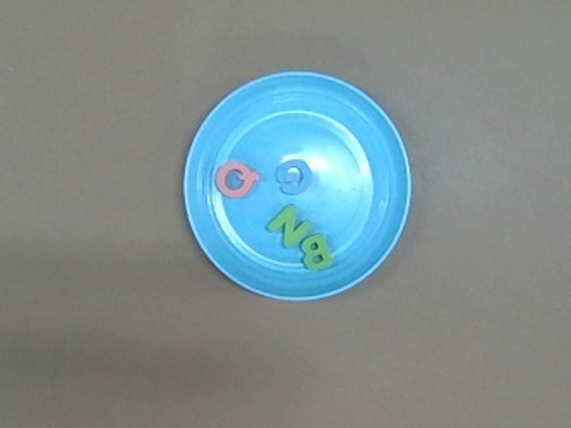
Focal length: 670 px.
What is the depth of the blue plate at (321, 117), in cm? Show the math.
True size: about 19.8 cm
Edge pixels: (297, 72), (297, 300)
Apparent size = 300 - 72 = 228 px
Distance from the camera = focal length * true size / apparent size = 670 * 19.8 / 228 = 58.2 cm
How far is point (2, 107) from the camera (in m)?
0.591
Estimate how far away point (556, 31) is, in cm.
57.9
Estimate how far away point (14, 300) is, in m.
0.620
